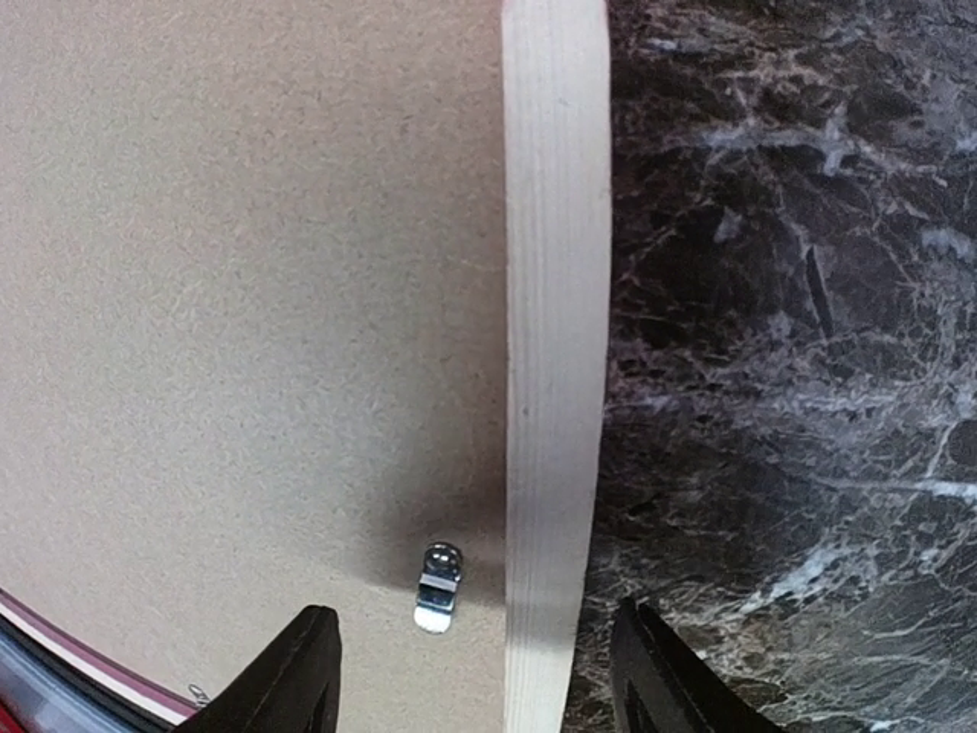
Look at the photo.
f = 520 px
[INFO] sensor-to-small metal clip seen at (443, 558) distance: 11 cm
